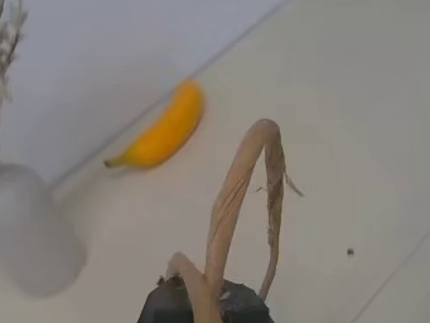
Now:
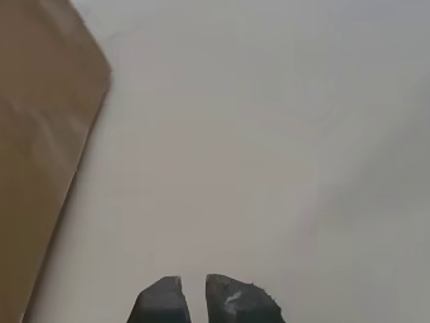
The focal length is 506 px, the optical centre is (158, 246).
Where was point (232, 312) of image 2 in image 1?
on the gripper
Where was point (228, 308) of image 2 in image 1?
on the gripper
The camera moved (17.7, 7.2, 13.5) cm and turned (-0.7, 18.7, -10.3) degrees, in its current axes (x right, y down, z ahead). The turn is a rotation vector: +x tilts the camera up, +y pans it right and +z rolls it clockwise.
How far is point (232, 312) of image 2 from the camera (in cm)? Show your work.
Same point in image 1: it moves with the camera, so can't triangulate
Estimated depth ≈ 7.8 cm
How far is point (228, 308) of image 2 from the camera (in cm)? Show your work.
Same point in image 1: it moves with the camera, so can't triangulate
Estimated depth ≈ 7.9 cm
